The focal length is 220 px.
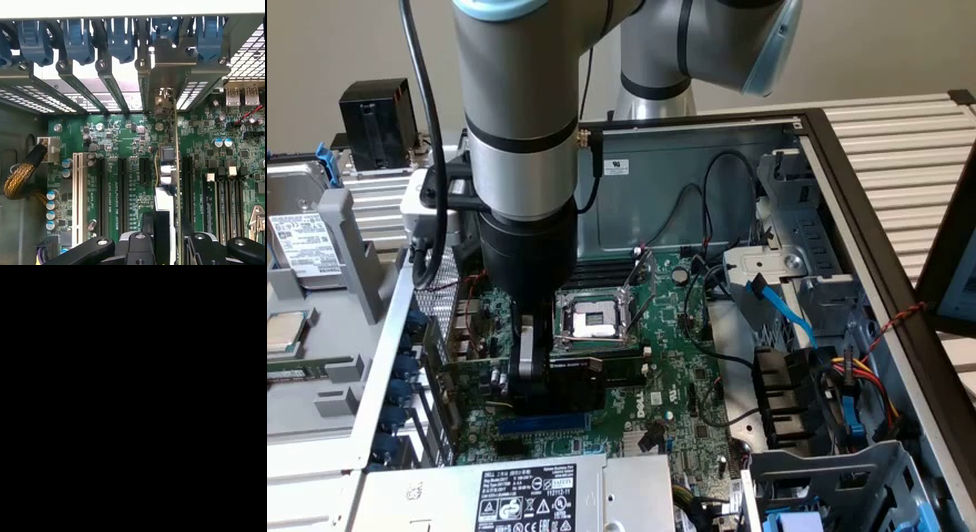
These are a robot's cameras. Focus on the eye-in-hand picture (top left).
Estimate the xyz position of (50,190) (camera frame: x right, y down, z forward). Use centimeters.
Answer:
(-7.9, 5.6, 22.1)

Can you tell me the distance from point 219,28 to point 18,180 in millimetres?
152

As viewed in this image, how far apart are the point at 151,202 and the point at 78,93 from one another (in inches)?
4.92

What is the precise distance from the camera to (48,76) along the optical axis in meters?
0.124

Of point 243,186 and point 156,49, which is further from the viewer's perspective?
point 243,186

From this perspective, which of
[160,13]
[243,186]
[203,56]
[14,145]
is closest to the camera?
[160,13]

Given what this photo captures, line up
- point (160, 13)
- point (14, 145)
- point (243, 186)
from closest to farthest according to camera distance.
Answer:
point (160, 13) → point (14, 145) → point (243, 186)

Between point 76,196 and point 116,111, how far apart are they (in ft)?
0.287

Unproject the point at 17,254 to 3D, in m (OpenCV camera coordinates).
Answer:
(-0.093, 0.100, 0.187)

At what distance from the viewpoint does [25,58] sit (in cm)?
11.7

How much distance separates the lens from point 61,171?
0.222 meters

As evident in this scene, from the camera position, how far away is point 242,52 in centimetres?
13.6

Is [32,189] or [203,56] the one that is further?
[32,189]

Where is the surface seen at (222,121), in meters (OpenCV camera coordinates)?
(0.087, -0.011, 0.213)

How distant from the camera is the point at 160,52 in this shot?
0.358ft

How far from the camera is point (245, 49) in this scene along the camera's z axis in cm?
13.0

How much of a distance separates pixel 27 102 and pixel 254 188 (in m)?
0.214

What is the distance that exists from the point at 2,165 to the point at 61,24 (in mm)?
119

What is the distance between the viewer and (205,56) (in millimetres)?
105

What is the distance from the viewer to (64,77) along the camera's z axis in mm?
122

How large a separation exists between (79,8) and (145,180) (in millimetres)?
165

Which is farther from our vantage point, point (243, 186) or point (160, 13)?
point (243, 186)

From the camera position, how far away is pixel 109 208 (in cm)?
21.7
